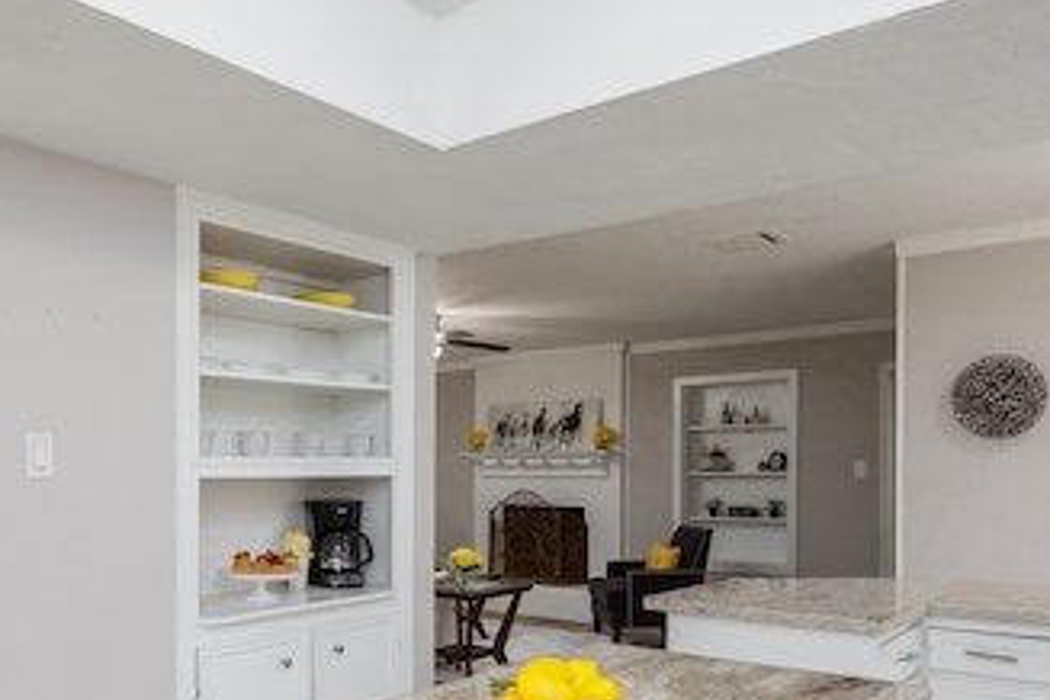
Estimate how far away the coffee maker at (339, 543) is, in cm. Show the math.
Opposite edges: (339, 497), (339, 590)
Actual size ≈ 36.7 cm
Apparent size = 590 - 497 = 93 px
Focal length ≈ 910 px
Distance from the camera = focal length * actual size / apparent size = 910 * 36.7 / 93 = 359.1 cm
